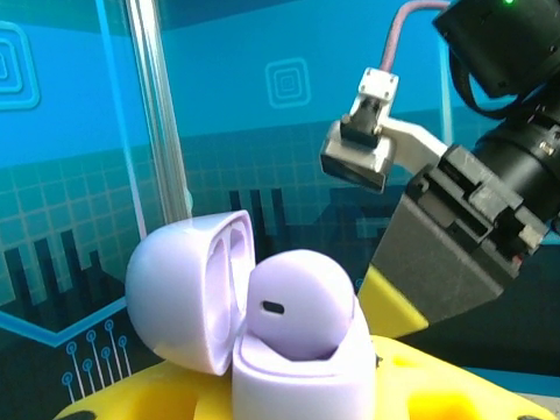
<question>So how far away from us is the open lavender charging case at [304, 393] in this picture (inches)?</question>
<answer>2.1</answer>
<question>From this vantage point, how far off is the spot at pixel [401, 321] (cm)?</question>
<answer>19.4</answer>
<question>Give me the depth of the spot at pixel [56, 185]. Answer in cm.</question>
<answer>67.3</answer>
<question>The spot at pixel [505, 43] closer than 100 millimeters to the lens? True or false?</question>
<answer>False.</answer>
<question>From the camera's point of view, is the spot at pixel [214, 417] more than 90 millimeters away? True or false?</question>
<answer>False.</answer>
